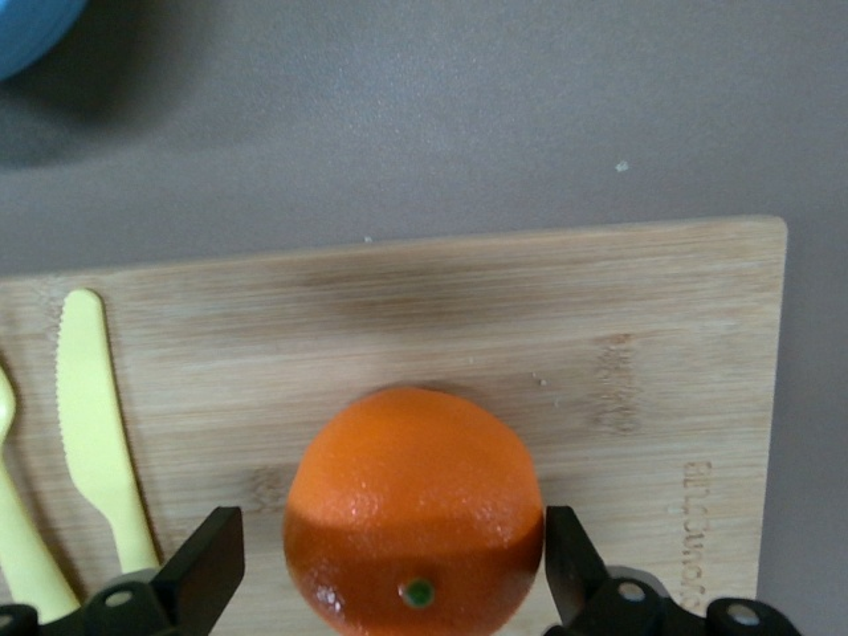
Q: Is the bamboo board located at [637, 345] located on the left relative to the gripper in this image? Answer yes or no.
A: no
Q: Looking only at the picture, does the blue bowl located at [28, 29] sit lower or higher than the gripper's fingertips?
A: higher
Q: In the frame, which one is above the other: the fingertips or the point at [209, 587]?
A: the fingertips
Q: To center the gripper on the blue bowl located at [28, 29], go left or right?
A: left
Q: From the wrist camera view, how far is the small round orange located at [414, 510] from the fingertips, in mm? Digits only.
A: 42
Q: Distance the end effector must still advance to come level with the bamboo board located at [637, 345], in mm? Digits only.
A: 12
